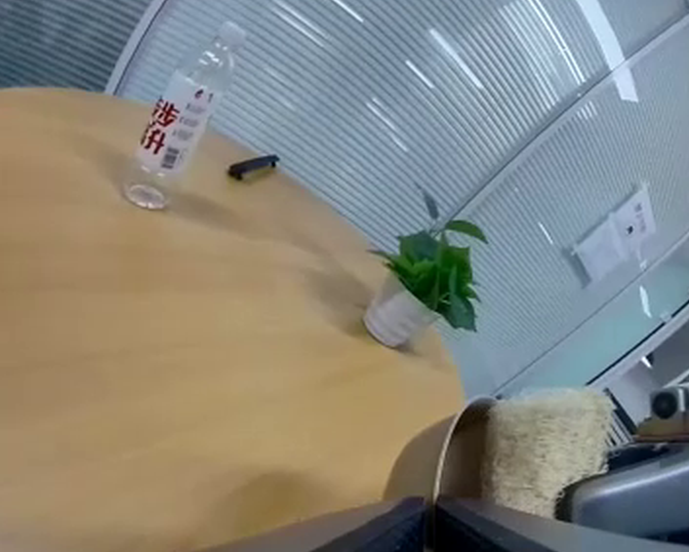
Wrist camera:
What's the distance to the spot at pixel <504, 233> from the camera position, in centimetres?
Roughly 99.9 cm.
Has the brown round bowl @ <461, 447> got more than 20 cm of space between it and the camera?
no
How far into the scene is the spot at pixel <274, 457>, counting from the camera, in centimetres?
Somewhere near 21.3 cm.
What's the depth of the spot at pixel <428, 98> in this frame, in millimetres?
Approximately 836 mm.
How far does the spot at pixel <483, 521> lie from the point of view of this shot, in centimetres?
6.2 cm, roughly.
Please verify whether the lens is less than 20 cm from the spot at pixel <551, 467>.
yes
